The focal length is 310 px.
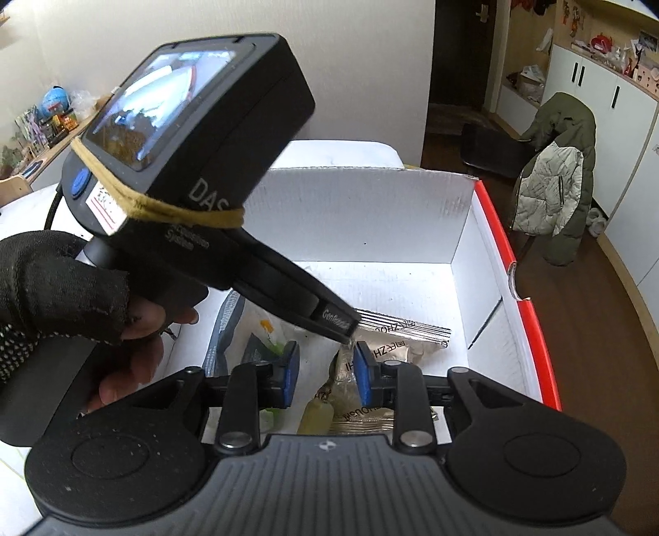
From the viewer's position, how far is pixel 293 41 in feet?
2.789

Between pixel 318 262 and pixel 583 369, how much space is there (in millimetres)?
1273

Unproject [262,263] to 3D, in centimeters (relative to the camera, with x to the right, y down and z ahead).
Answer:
(-2.2, -0.4, 10.5)

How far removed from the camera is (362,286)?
29.5 cm

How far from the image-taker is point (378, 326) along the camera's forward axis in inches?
9.13

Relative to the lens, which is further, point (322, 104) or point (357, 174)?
point (322, 104)

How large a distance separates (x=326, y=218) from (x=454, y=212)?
0.115 metres

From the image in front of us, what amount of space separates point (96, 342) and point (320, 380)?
17.7 cm

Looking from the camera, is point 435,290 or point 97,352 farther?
point 435,290

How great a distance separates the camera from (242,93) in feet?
0.237

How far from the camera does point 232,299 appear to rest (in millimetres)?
214

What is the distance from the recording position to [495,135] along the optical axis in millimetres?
1178

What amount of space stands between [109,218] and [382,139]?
126.5 centimetres

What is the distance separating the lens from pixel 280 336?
23.4 cm

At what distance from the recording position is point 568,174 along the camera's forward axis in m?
0.774

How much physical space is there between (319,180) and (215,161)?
6.96 inches

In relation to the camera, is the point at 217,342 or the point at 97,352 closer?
the point at 97,352

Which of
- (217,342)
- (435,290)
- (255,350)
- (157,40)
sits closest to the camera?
(217,342)

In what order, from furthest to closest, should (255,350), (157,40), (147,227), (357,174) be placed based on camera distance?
1. (157,40)
2. (357,174)
3. (255,350)
4. (147,227)

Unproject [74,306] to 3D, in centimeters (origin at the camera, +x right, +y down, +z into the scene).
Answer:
(-7.5, 0.9, 6.9)

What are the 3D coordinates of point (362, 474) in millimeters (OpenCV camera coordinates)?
(6, 36, 47)

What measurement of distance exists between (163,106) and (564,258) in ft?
4.153

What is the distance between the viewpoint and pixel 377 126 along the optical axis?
3.700 feet
